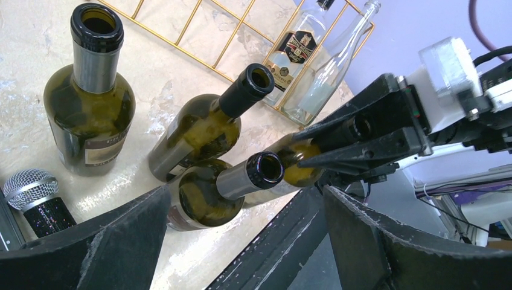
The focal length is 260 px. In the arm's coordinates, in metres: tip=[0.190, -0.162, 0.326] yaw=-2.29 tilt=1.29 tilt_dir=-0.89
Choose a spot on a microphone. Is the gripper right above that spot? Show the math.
Microphone: at (31, 193)
Going straight down, the gripper lands at: (146, 231)
Offset right in the picture ≈ -0.141 m
Offset up in the picture ≈ 0.032 m
Picture right, in the arm's axes = (cos(yaw), sin(yaw)) = (cos(-2.29), sin(-2.29)) = (-0.659, -0.752)
Picture up, in the arm's axes = (-sin(yaw), cos(yaw)) = (0.752, -0.659)
Move = offset right × picture right + offset up × picture up = -0.141 × (-0.659, -0.752) + 0.032 × (0.752, -0.659) = (0.117, 0.085) m
Target = tip + move = (0.190, -0.162) + (0.117, 0.085) = (0.307, -0.077) m
Length of the move = √(0.117² + 0.085²) = 0.145 m
Lined up (within 0.02 m)? 0.145 ≥ 0.02, so no
